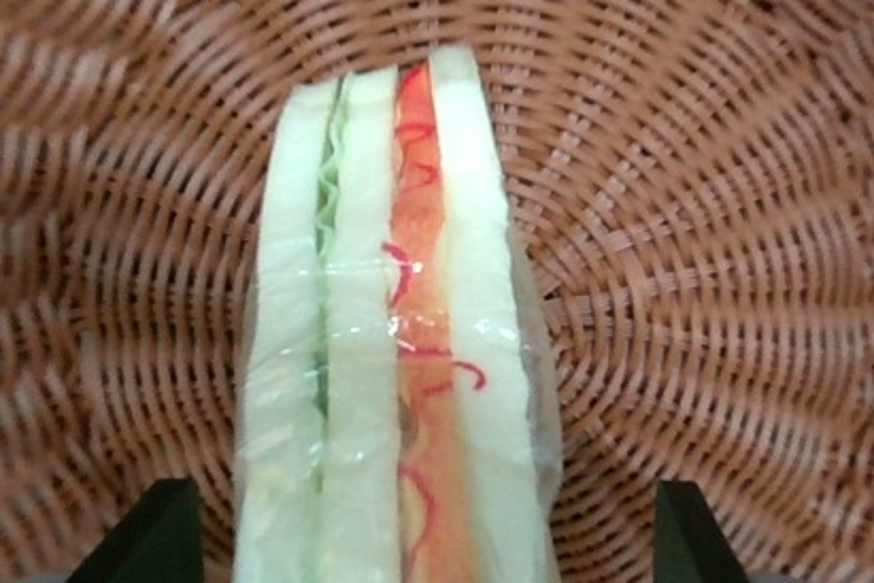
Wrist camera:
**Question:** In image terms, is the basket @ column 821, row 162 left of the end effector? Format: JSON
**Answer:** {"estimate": false}

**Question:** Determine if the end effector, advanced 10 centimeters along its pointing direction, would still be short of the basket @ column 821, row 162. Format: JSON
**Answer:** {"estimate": false}

